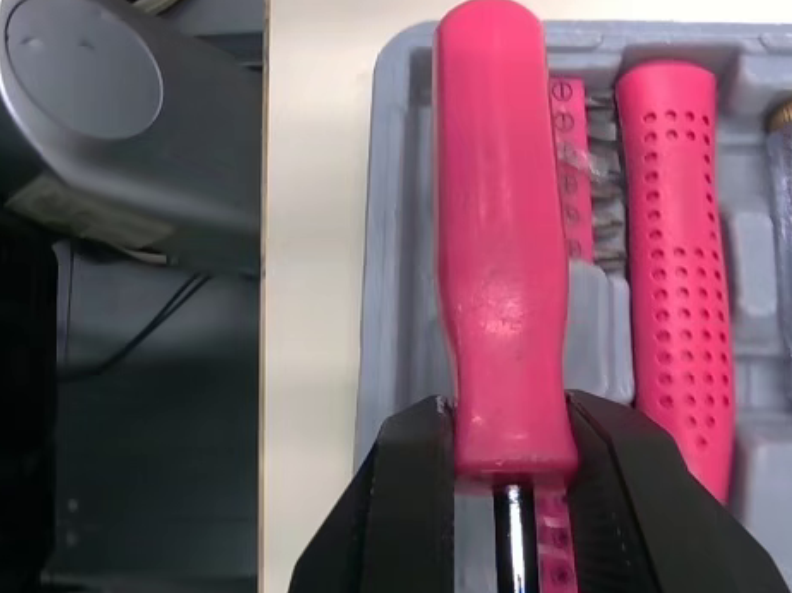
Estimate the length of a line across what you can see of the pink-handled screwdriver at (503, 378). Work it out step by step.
Physical size ≈ 1.4 cm
Opposite edges: (455, 381), (561, 376)
Size in pixels = √((561 - 455)² + (381 - 376)²) = 106 px
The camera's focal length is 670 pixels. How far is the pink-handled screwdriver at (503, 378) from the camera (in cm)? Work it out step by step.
Distance = focal length · physical size / size in pixels = 670 · 1.4 / 106 = 8.8 cm
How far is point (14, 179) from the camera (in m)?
0.24
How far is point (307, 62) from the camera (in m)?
0.18
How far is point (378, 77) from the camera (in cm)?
15.4
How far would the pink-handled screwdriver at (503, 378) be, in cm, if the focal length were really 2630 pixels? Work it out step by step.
Distance = focal length · physical size / size in pixels = 2630 · 1.4 / 106 = 34.7 cm
